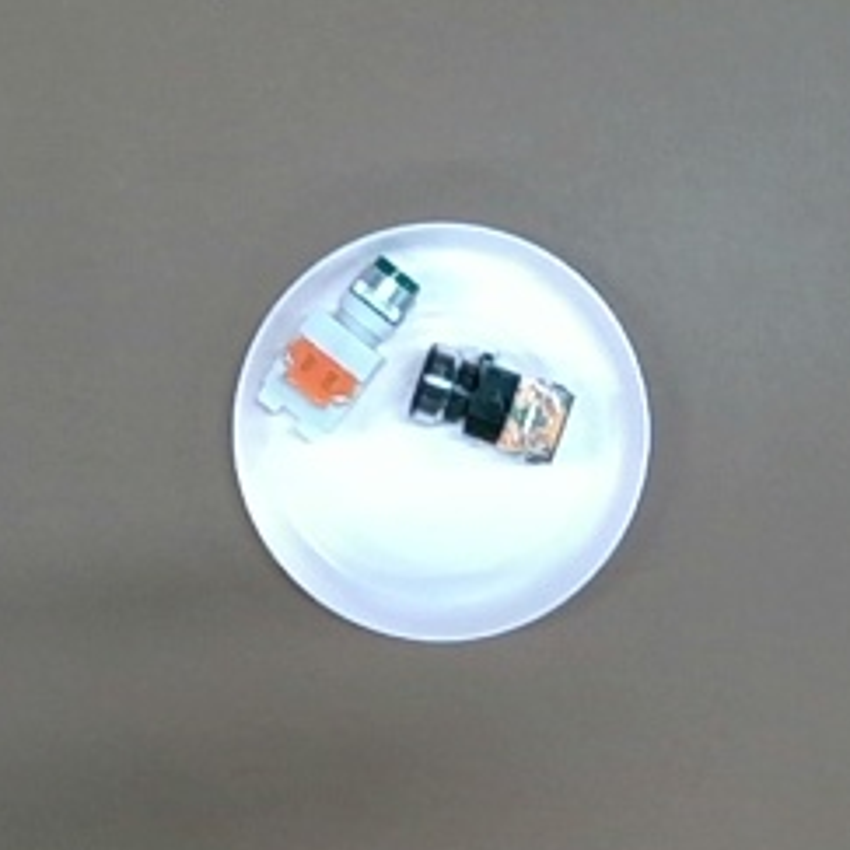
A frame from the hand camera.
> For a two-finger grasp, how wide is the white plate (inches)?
7.2 in
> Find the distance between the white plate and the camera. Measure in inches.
24.4 in
